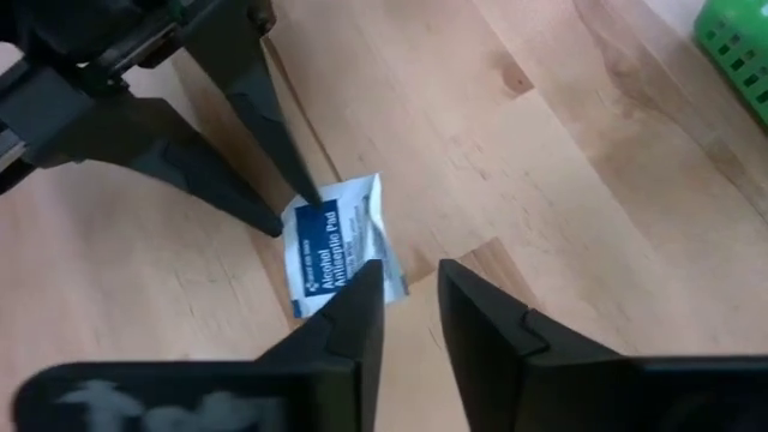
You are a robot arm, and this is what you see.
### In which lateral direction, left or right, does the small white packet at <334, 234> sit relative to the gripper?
Left, that's it.

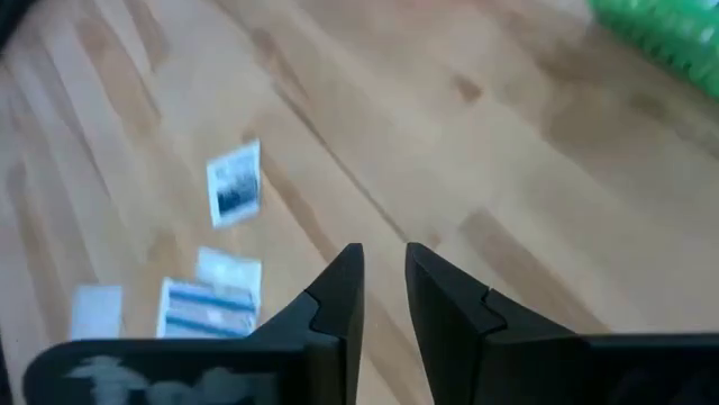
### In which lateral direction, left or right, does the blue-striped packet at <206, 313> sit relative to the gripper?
Left, that's it.

